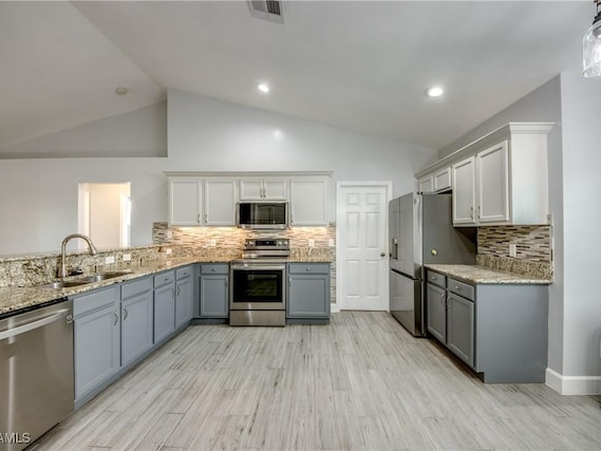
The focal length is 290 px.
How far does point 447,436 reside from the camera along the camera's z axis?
189cm

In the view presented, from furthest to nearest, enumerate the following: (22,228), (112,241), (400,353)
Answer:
(112,241), (22,228), (400,353)

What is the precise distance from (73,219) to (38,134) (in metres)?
1.73

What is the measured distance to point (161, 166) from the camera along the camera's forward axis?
4.84 meters

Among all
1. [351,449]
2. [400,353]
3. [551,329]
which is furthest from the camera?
[400,353]

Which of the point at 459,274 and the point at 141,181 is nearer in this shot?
the point at 459,274

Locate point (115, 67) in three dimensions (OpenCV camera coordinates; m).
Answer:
(-2.64, -2.26, 4.10)

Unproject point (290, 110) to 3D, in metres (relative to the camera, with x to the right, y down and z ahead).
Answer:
(-0.15, -1.77, 4.45)

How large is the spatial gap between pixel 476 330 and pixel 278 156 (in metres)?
3.57

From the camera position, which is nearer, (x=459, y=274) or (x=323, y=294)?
(x=459, y=274)

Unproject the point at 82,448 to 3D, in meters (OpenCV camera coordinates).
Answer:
(-1.33, 1.36, 1.75)

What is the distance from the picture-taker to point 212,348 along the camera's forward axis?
329 centimetres

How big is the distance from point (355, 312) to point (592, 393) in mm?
2759

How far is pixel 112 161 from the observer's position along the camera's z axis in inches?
191

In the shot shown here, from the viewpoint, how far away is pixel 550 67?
2.38 metres

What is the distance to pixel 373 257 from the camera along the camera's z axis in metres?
4.76

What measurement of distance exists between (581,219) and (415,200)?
1532mm

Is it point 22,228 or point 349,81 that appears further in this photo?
point 22,228

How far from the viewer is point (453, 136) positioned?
13.4 ft

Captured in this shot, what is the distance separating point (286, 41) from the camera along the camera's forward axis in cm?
276

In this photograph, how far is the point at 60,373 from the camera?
1.86 m

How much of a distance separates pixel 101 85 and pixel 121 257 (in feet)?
9.39

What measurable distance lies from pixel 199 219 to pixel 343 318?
268cm
